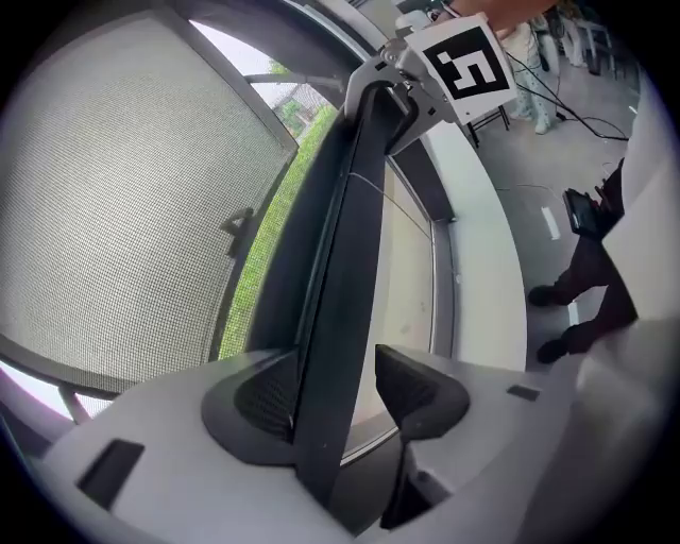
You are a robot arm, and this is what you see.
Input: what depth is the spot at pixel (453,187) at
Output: Approximately 0.777 meters.
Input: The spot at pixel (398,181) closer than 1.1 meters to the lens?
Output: yes
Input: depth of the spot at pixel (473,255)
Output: 0.615 meters from the camera.
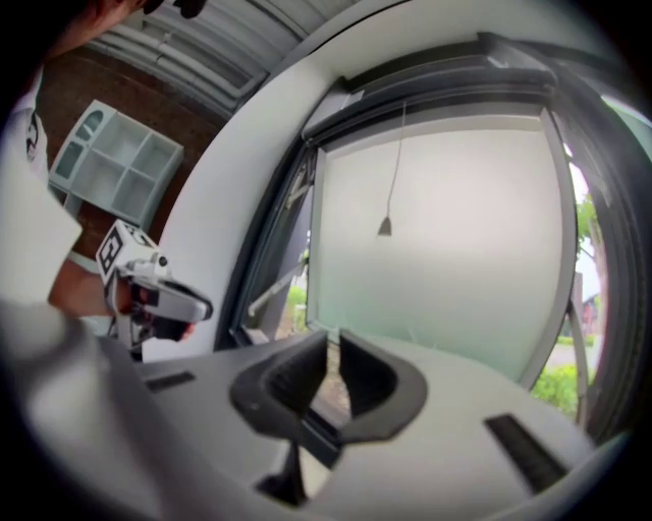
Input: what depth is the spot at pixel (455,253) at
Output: Approximately 0.322 meters.
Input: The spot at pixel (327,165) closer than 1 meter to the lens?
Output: yes
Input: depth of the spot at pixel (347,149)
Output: 0.527 meters from the camera.
